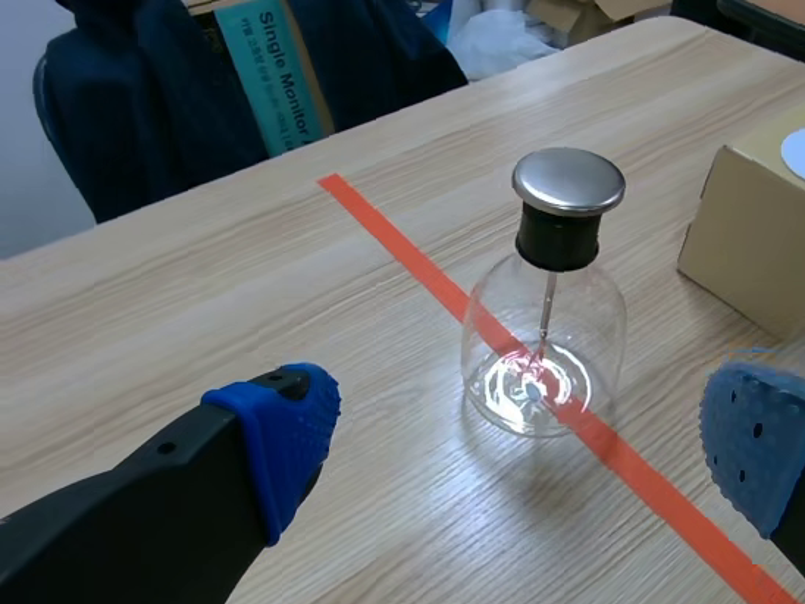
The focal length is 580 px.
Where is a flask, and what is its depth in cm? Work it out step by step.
Position in the image: (547, 312)
Endpoints: (473, 292), (619, 292)
Apparent span = 619 − 473 = 146 px
True span ≈ 7.7 cm
Depth = focal length × true span ÷ apparent span = 580 × 7.7 ÷ 146 = 30.6 cm
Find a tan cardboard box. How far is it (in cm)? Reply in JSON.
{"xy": [774, 243], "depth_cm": 35.9}
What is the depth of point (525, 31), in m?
2.168
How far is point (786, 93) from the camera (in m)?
0.599
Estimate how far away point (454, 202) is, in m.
0.492
